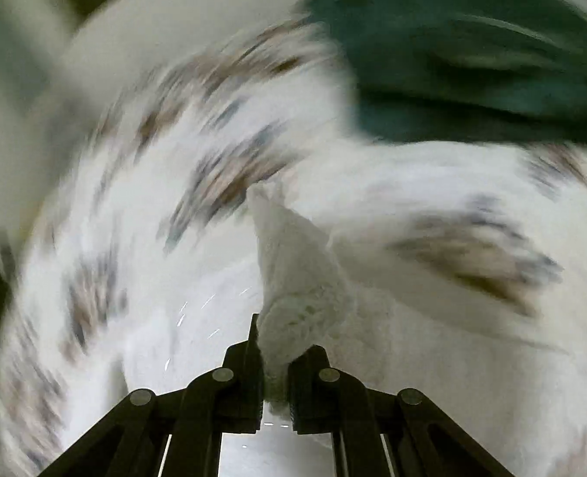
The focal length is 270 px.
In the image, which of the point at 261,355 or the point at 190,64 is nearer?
the point at 261,355

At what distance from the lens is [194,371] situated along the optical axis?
0.584 feet

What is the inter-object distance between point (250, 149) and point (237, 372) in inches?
10.53

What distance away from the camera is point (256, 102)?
0.346 meters

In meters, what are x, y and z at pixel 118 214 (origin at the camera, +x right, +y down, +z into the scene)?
(-0.238, -0.036, 0.309)

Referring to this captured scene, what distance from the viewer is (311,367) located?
0.260 feet

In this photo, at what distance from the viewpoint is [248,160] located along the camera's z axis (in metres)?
0.289

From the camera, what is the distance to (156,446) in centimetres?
5.0

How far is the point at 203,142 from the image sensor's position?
331 mm

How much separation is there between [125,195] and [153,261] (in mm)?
147

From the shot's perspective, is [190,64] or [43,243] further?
[190,64]

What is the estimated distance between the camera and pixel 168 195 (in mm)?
298

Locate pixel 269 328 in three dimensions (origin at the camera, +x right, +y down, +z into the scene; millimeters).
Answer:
(-8, 32, 91)

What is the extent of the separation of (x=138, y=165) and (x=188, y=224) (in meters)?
0.182

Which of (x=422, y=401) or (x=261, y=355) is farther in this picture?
(x=261, y=355)

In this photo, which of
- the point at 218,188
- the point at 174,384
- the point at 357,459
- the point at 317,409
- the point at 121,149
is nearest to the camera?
the point at 357,459

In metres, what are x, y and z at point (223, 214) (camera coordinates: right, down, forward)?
(-0.068, -0.024, 0.258)

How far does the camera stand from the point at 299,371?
7.7 cm

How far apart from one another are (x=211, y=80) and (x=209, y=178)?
0.863 feet

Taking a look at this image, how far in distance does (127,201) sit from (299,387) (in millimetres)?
352

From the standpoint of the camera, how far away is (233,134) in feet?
1.055

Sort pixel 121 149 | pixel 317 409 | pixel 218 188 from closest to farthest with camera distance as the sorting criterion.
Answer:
pixel 317 409
pixel 218 188
pixel 121 149
